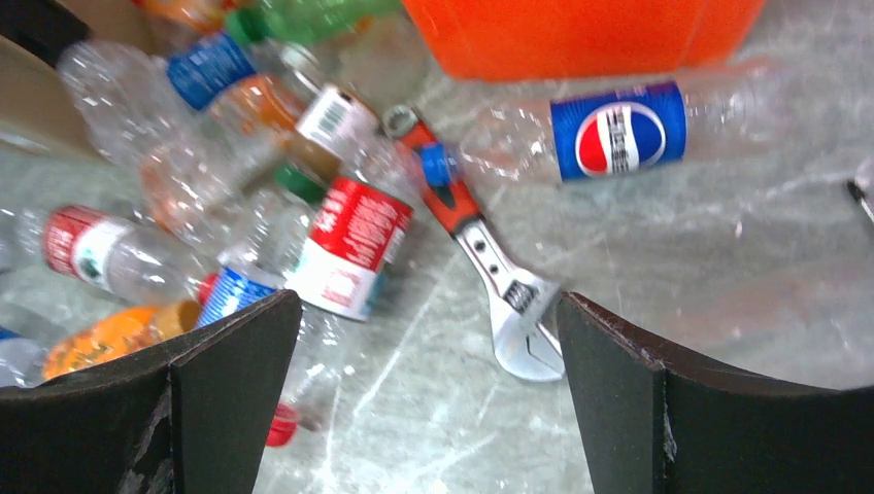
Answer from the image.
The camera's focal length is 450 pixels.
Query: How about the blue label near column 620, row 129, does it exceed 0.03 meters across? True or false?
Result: true
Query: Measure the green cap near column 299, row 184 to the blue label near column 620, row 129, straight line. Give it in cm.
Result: My estimate is 24.1 centimeters.
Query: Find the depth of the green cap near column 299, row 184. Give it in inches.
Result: Maybe 14.1 inches.
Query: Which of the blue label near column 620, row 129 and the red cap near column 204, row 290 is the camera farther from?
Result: The farther one is the red cap.
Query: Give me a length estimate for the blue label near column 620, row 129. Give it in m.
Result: I'd put the blue label near column 620, row 129 at 0.075 meters.
